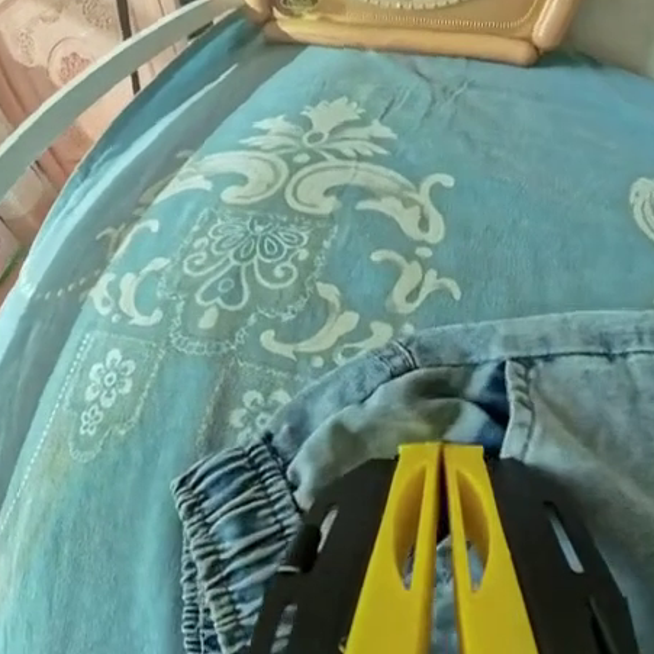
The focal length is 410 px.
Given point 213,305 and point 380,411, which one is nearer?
point 380,411

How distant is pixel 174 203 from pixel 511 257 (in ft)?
0.916

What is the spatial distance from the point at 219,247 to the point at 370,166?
0.451ft

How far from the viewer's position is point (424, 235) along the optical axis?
28.7 cm

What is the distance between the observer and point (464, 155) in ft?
1.097

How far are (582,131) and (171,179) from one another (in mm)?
394

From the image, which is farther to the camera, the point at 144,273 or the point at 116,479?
the point at 144,273

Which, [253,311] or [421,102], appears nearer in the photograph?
[253,311]

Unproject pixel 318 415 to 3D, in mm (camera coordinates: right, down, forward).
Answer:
(-5, 42, 194)

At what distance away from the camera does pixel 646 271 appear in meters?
0.245

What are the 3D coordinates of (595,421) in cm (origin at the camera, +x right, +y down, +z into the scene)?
(13.4, 4.2, 17.0)

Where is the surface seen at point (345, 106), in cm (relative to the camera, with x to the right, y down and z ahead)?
(0.7, -22.9, 40.6)

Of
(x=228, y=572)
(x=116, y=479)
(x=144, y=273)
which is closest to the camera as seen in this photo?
(x=228, y=572)

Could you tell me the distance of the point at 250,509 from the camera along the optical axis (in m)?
0.172

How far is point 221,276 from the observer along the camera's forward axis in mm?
295

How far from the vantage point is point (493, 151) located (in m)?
0.335

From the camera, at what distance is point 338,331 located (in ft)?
0.826

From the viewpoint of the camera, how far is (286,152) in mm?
371

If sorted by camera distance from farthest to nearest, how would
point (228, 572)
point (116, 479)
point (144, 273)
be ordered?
point (144, 273)
point (116, 479)
point (228, 572)

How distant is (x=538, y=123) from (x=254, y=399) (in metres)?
0.369

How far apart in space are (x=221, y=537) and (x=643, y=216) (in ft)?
1.257

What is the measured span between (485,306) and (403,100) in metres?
0.273

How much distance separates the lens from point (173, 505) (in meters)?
0.208
